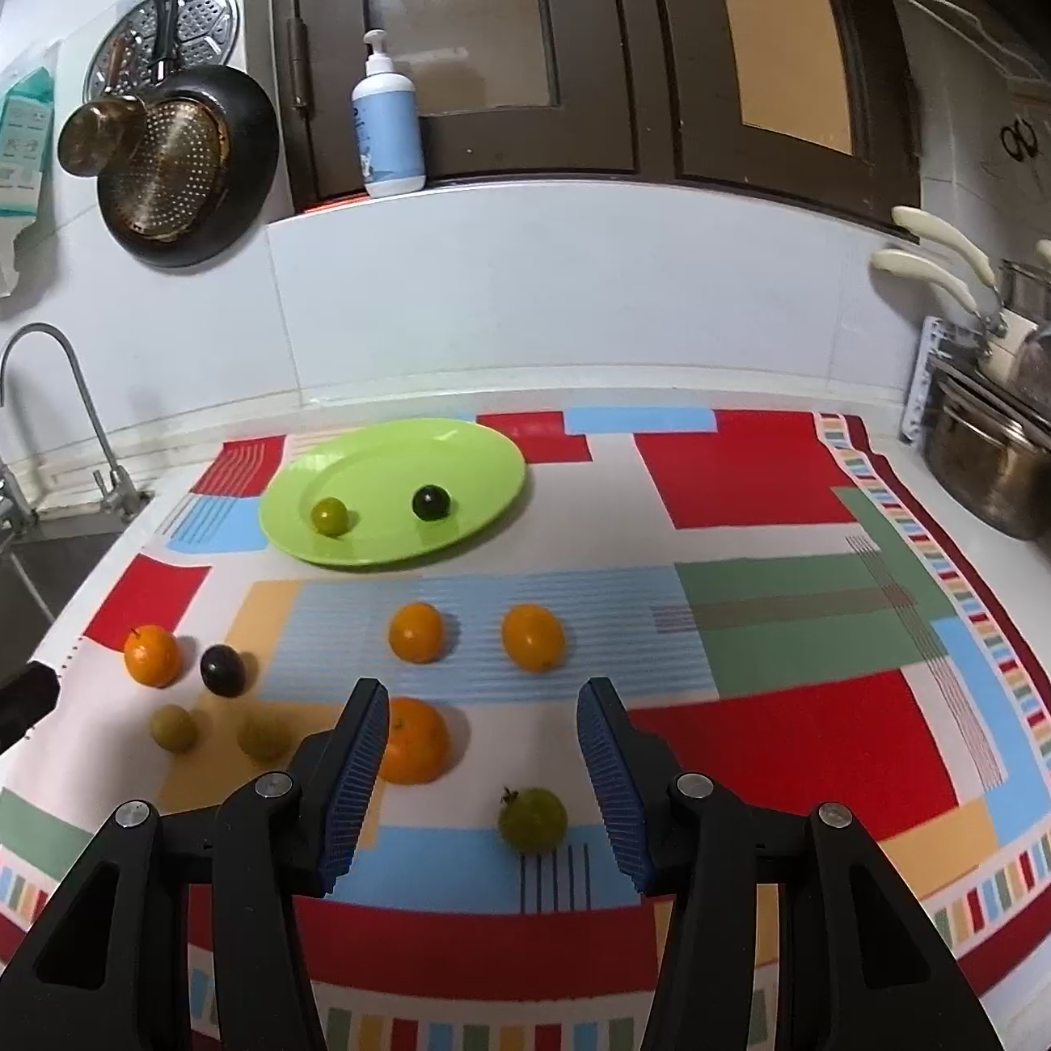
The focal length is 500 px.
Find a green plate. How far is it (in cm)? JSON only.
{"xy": [476, 453], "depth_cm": 42.4}
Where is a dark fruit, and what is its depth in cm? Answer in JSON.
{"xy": [432, 502], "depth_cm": 34.9}
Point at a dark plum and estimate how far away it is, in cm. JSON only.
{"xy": [223, 668], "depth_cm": 24.7}
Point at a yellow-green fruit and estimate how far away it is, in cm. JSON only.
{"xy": [328, 516], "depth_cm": 35.0}
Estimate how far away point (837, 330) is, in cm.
39.6
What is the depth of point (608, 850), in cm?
17.8
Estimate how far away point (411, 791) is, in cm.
20.8
